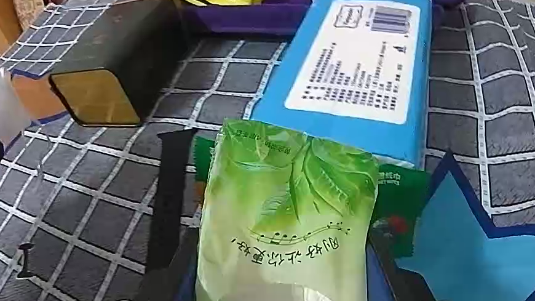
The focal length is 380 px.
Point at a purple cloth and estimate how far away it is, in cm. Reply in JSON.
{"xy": [284, 7], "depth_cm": 31.5}
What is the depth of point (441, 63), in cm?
29.1
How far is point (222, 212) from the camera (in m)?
0.11
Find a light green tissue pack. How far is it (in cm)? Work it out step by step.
Pixel: (288, 199)
Edge pixels: (199, 241), (365, 250)
Span in pixels = sqrt((365 - 199)^2 + (250 - 241)^2) = 166 px
Real span ≈ 4.7 cm
Distance from the camera = focal length * real span / span in pixels = 380 * 4.7 / 166 = 10.8 cm
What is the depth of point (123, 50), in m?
0.27
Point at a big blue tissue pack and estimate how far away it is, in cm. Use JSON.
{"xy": [349, 82], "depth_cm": 20.3}
